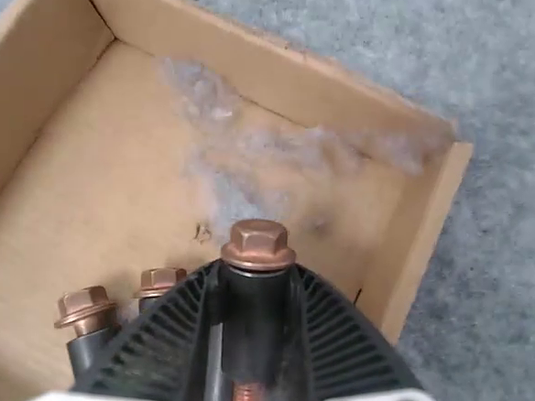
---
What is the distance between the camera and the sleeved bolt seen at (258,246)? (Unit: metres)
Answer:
0.118 m
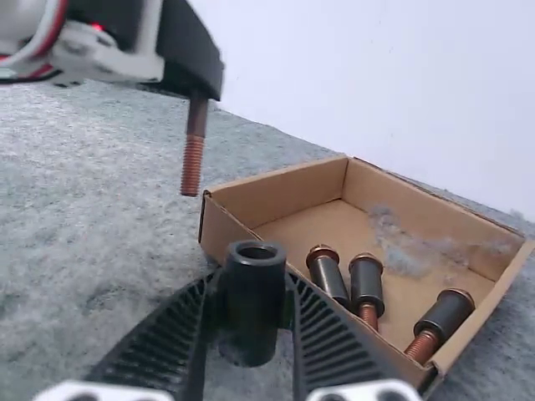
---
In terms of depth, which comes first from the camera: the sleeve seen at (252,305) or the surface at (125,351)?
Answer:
the surface at (125,351)
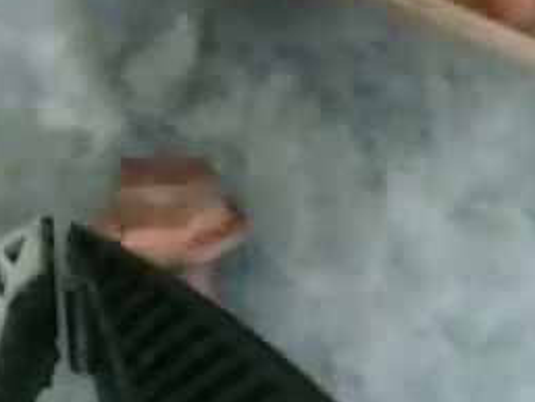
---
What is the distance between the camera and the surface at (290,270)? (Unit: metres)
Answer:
0.128 m
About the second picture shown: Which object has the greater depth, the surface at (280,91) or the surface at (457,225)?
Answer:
the surface at (280,91)
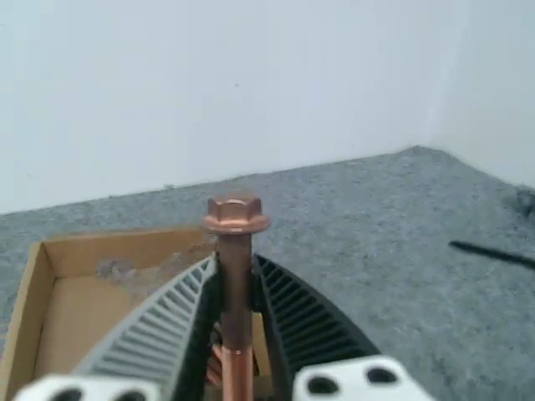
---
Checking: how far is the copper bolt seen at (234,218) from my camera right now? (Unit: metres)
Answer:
0.109 m
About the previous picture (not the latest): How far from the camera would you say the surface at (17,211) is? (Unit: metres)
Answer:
0.116 m
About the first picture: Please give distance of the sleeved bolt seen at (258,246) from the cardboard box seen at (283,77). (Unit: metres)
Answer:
0.084 m
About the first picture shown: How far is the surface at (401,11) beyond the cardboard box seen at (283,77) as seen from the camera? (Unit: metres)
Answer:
0.048 m
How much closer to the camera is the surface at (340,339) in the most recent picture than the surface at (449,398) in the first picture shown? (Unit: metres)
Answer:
0.085 m
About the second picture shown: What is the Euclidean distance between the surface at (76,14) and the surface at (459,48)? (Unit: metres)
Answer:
0.342 m
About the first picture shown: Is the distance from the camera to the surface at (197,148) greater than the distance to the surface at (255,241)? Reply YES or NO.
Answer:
YES
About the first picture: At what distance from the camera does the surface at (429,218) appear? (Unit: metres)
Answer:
0.140 m
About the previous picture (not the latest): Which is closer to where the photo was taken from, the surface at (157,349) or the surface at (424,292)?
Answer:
the surface at (157,349)
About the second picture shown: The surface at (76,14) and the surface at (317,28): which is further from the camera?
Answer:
the surface at (317,28)
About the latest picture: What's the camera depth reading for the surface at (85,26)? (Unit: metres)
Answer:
0.372 m
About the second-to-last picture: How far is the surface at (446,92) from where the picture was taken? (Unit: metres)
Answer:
0.126 m
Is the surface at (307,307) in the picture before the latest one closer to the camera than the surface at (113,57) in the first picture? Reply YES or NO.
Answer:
YES
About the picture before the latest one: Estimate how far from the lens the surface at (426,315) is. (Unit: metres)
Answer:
0.136 m
